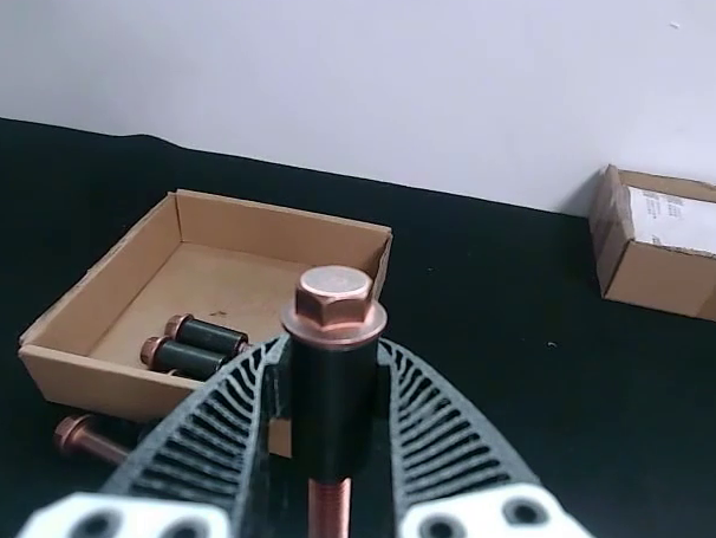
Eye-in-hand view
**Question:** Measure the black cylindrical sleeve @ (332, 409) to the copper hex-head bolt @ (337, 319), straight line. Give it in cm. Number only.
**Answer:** 2.1

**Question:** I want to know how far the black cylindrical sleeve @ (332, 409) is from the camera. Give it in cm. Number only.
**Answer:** 11.8

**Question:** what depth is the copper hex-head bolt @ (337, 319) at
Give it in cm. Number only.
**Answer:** 11.3

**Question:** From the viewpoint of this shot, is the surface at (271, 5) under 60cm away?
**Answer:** yes

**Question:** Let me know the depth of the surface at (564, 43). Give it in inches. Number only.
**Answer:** 15.1

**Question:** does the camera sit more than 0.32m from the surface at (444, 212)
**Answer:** yes

